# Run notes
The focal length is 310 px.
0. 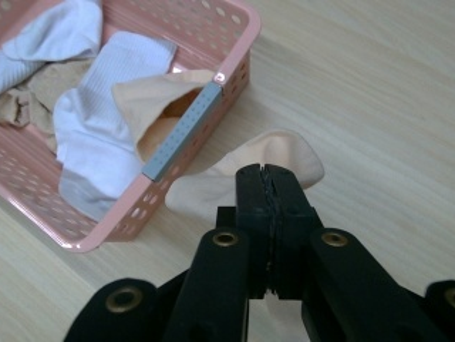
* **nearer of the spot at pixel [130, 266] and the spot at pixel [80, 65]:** The spot at pixel [130, 266]
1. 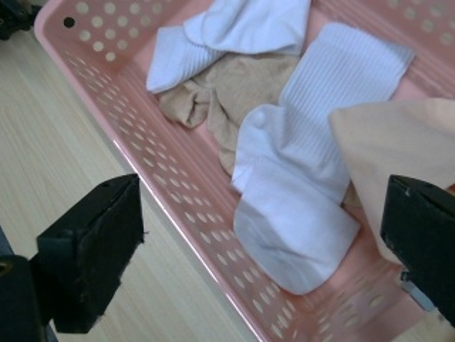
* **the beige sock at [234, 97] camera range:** 0.234 m
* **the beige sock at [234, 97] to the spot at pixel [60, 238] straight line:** 0.189 m
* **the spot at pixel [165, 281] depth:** 0.249 m
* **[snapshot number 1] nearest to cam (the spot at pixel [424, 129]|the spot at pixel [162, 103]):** The spot at pixel [424, 129]
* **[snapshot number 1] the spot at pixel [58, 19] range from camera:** 0.232 m
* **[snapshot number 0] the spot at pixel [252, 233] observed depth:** 0.081 m
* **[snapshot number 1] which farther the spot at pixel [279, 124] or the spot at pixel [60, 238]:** The spot at pixel [279, 124]
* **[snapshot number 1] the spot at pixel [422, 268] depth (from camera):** 0.076 m
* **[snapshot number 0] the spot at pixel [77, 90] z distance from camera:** 0.270 m
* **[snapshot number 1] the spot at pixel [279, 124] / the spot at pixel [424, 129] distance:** 0.084 m
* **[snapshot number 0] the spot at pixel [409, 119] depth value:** 0.276 m
